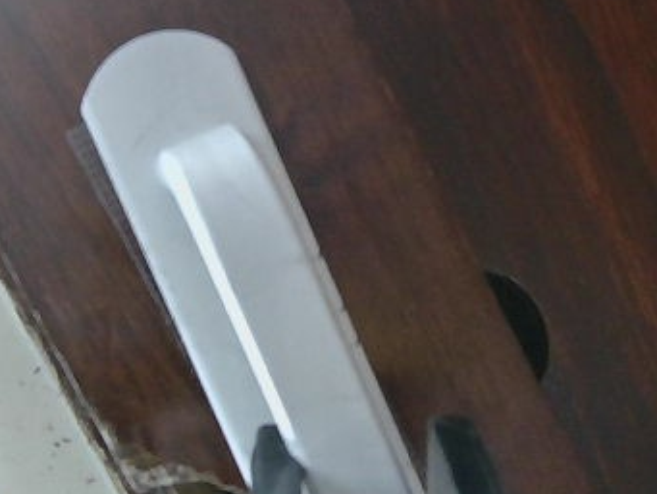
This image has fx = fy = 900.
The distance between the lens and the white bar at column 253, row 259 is 13.3 cm.
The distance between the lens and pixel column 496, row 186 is 22.7 cm.
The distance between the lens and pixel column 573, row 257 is 23.1 cm.
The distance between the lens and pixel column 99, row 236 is 16.1 cm.
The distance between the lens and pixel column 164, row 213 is 14.9 cm.
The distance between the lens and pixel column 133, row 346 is 16.3 cm.
